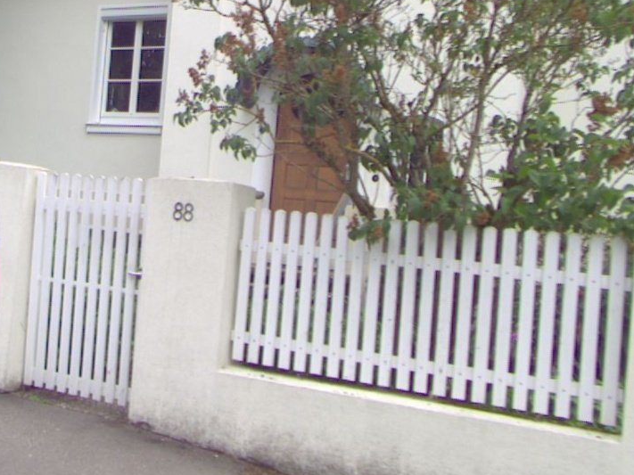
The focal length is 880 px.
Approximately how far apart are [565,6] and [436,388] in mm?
2237

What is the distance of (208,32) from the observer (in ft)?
36.4

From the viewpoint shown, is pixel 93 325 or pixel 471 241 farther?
pixel 93 325

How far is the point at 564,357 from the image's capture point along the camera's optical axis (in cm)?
571

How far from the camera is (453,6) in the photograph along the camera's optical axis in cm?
567

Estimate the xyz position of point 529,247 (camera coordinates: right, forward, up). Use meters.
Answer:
(1.10, 5.08, -0.04)

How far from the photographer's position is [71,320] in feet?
19.9

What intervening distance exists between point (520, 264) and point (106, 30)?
9509 mm

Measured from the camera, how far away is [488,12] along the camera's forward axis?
5.02m

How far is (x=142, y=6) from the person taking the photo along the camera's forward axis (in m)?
12.6

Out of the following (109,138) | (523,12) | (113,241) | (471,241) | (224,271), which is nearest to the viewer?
(523,12)

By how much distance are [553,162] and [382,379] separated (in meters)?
1.55

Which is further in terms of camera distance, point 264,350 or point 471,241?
point 264,350

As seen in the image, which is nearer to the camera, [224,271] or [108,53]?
[224,271]

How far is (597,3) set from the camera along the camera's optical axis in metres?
4.63

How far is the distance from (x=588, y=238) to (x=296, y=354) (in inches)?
74.6

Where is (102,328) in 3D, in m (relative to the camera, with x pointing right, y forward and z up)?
(-1.48, 5.96, -0.61)

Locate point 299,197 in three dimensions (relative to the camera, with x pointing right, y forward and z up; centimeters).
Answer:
(-25, 1099, 48)

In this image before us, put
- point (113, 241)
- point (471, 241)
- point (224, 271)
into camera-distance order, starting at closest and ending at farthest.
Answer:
point (471, 241) → point (224, 271) → point (113, 241)

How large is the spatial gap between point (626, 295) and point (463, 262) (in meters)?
0.93

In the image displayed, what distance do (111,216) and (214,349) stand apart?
1211mm

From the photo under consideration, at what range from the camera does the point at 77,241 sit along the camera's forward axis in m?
6.06

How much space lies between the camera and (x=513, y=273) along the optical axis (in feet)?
16.7
